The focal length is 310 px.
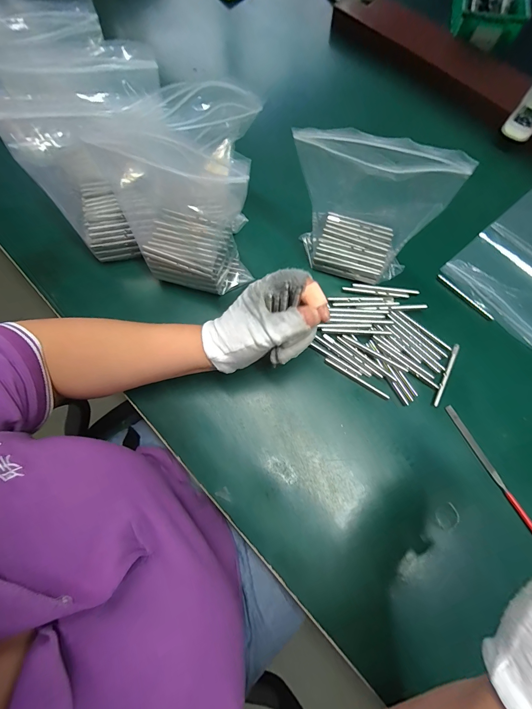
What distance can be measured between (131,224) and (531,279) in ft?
1.576

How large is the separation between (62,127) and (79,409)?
1.274ft

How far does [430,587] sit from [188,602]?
21.7 cm

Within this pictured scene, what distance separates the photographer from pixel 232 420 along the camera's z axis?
329mm

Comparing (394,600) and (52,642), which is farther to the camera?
(394,600)

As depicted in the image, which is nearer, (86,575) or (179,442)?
(86,575)

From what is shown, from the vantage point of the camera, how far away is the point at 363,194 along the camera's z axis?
0.336 metres

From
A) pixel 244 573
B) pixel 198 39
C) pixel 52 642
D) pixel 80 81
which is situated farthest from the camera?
pixel 198 39

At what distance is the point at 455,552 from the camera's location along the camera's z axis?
0.957ft

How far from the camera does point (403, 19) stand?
1.627 feet

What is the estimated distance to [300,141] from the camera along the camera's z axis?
0.895 ft

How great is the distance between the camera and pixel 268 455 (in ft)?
1.046

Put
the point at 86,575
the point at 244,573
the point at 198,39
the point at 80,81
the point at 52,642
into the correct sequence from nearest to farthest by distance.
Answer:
the point at 52,642
the point at 86,575
the point at 80,81
the point at 244,573
the point at 198,39

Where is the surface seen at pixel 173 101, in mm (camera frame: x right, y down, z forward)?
(-83, -227, 277)

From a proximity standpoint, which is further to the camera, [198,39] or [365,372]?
[198,39]

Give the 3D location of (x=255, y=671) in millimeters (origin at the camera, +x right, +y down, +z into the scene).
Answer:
(-14, 415, 403)

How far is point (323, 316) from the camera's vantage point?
24.3 centimetres

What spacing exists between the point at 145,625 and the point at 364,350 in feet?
0.987

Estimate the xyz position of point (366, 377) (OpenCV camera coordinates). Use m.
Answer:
(0.111, 0.025, 0.341)

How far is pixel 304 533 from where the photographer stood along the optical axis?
29.5 cm

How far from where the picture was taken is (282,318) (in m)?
0.246

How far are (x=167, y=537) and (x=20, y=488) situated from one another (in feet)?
0.372

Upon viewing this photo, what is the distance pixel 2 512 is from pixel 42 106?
1.089 feet
